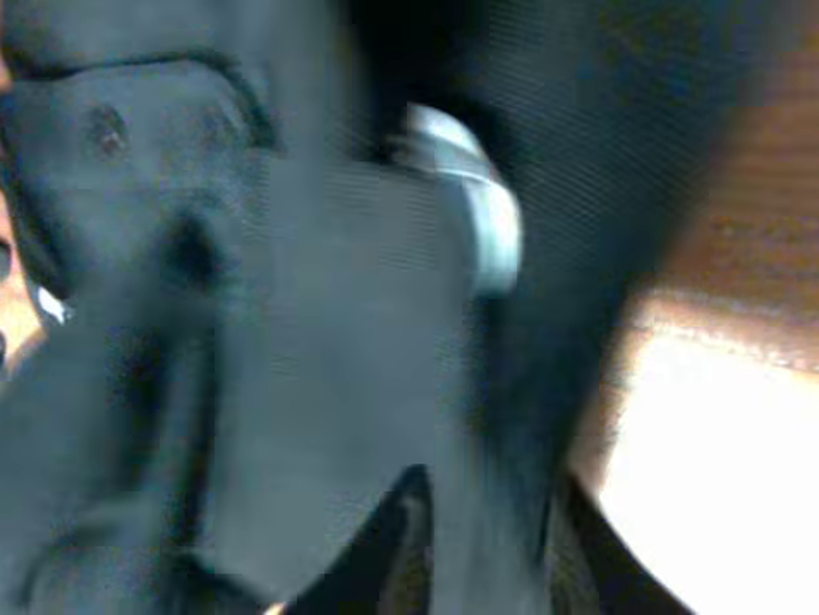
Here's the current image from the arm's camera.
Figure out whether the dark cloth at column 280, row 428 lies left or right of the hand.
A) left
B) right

A

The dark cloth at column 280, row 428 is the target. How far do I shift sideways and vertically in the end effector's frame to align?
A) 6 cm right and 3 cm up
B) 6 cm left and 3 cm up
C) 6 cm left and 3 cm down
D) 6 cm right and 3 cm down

C

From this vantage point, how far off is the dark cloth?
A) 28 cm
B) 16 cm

B

